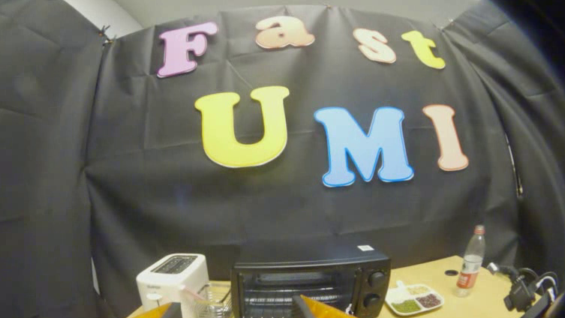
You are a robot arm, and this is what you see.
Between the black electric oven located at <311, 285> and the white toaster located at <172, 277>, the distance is 0.406 m.
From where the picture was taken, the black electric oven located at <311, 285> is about 0.620 m away.
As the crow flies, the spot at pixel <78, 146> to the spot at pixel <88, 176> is 0.157 m.
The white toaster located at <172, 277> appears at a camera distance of 0.441 m.
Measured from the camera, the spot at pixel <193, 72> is 0.947 m away.
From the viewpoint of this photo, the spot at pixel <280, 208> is 0.821 m away.
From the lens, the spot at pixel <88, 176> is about 0.762 m away.
